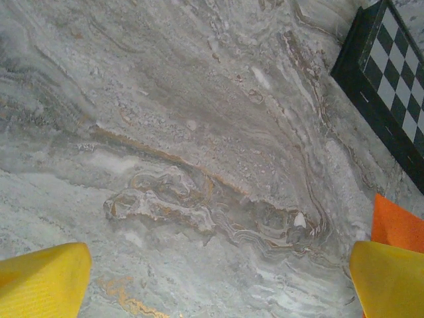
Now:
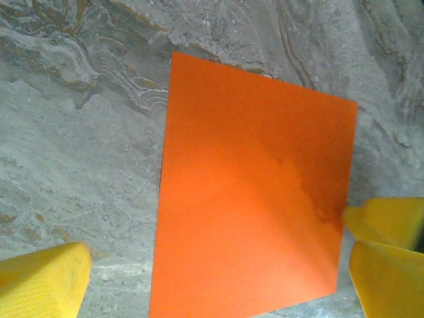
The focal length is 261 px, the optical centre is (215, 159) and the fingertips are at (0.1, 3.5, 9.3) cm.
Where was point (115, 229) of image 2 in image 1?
out of view
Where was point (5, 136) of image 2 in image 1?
[171, 265]
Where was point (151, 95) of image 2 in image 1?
[239, 233]
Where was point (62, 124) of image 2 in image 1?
[196, 255]
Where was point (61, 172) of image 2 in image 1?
[193, 285]
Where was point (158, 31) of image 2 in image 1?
[244, 195]
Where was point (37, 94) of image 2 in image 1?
[187, 239]
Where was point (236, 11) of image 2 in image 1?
[283, 177]
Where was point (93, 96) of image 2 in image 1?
[212, 237]
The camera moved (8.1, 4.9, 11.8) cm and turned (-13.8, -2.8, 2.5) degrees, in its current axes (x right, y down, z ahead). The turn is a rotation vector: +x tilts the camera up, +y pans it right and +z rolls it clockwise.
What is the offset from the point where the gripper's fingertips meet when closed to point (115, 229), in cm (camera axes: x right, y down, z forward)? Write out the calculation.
Match in image 1: out of view, so can't triangulate
Depth ≈ 15.9 cm
Right of the camera = (x - centre x) × depth / focal length = (115 - 215) × 15.9 / 261 = -6.1 cm
Down from the camera = (y - centre y) × depth / focal length = (229 - 159) × 15.9 / 261 = 4.3 cm
Offset = (right, down, depth) - fingertips = (-6.1, 4.3, 15.9) - (0.1, 3.5, 9.3) = (-6.2, 0.8, 6.6) cm
Between the fingers? no
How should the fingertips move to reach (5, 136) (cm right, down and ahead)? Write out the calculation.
Match in image 1: (171, 265)
Lens distortion: small
With the camera's turn undone = (171, 265) rotated by (13.8, 2.8, -2.5) degrees = (189, 198)
Parallax in x = 189 - 5 = 184 px
Pixels from centre = 189 - 215 = -26 px
Depth = (focal length × move right - pixels from centre × move ahead) / parallax = (261 × 8.1 - (-26) × 11.8) / 184 = (2114.1 - (-306.8)) / 184 = 2420.9 / 184 = 13.2 cm
Right of the camera ≈ -10.8 cm
Down from the camera ≈ -1.2 cm
Offset = (right, down, depth) - fingertips = (-10.8, -1.2, 13.2) - (0.1, 3.5, 9.3) = (-10.9, -4.7, 3.9) cm
Between the fingers? no
